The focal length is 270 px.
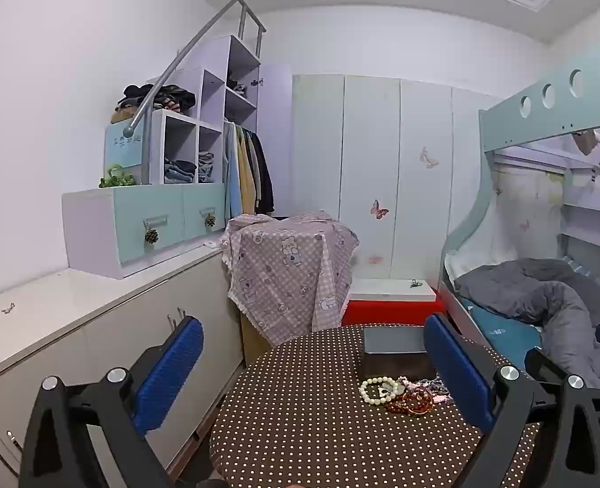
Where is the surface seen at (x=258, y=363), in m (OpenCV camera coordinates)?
(-0.083, 0.234, 0.502)

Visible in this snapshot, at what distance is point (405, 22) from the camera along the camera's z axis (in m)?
1.50

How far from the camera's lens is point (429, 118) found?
162.9 centimetres

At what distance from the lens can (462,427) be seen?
291 millimetres

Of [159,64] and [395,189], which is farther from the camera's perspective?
[395,189]

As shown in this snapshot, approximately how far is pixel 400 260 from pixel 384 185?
545mm

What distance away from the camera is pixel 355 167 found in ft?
5.93

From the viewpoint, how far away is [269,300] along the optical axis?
1285 mm

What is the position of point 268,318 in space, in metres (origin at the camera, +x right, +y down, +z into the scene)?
(-0.152, 0.361, 1.295)

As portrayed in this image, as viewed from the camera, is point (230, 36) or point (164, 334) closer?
point (164, 334)

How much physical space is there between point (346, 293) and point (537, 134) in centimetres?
142.2

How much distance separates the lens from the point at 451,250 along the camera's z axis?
175.1 centimetres

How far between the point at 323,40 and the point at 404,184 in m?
1.25

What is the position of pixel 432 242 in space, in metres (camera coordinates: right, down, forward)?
(0.937, -0.008, 1.799)

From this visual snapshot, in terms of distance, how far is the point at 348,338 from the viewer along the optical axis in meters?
0.60

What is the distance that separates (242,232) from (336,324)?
601 millimetres

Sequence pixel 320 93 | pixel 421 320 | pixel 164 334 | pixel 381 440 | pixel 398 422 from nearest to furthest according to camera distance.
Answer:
pixel 381 440
pixel 398 422
pixel 164 334
pixel 421 320
pixel 320 93

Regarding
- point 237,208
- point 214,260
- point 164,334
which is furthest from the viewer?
point 237,208

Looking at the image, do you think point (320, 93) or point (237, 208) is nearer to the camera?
point (237, 208)

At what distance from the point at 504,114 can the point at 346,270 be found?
4.633ft

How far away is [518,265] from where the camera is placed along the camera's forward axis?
1.36 m

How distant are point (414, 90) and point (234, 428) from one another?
207.1 cm

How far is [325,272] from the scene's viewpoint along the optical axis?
118.3 centimetres
